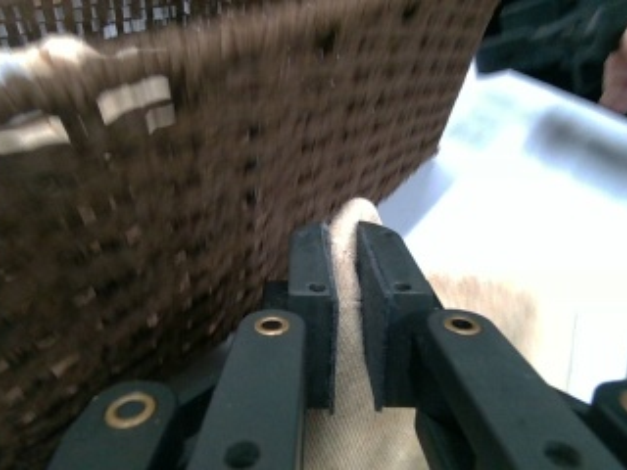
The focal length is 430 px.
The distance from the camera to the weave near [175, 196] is 10cm.
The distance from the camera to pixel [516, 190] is 30cm.
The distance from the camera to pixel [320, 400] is 8cm.
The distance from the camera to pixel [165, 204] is 10cm.
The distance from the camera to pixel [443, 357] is 6cm.
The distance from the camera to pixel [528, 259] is 25cm.
